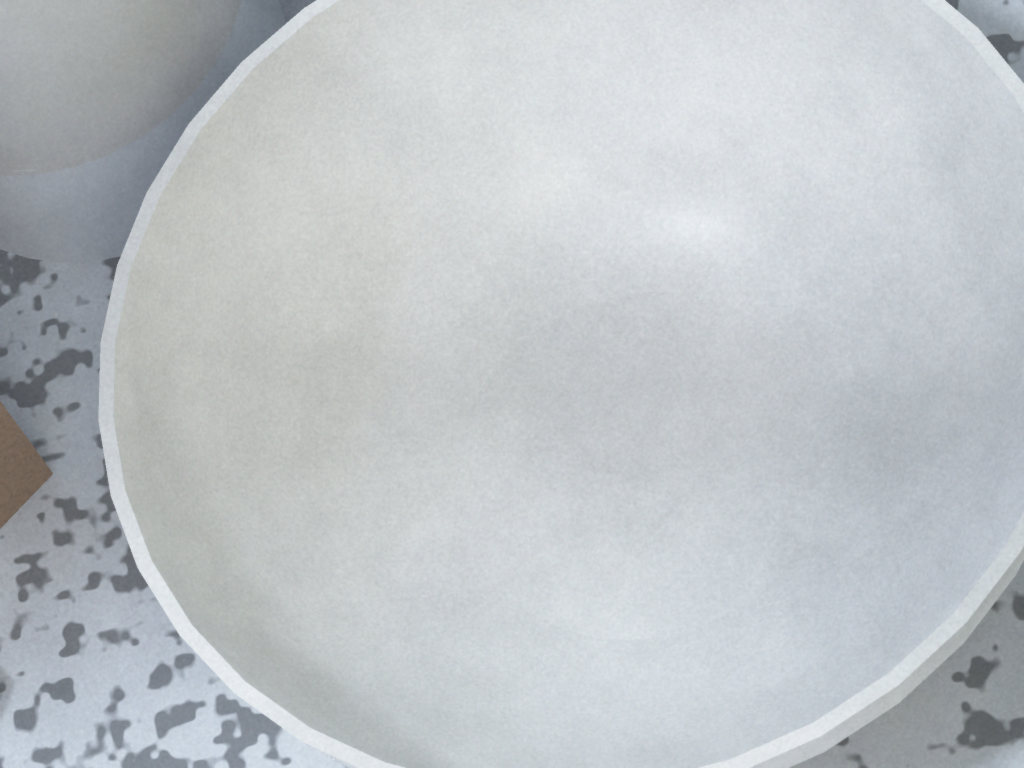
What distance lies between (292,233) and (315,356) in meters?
0.026

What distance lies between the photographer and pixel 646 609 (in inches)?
32.38

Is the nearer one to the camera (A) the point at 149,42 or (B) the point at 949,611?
(B) the point at 949,611

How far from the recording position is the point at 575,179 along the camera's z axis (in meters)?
0.858

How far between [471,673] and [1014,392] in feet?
0.399

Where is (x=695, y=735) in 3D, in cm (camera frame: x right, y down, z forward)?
(3.6, 6.8, 79.6)

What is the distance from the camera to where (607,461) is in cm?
83.9

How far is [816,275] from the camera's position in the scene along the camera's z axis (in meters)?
0.844

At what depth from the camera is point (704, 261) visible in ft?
2.797

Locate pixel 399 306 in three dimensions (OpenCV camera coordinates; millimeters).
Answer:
(-23, -16, 855)

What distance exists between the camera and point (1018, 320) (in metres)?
0.802

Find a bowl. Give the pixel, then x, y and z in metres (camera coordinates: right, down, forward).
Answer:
(580, 375), at (0.014, -0.002, 0.849)

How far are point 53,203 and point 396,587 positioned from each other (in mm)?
114

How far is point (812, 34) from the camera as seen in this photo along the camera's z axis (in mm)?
830

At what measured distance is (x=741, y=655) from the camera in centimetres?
81.2

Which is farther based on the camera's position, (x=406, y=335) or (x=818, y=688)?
(x=406, y=335)

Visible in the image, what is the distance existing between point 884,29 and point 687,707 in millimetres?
140
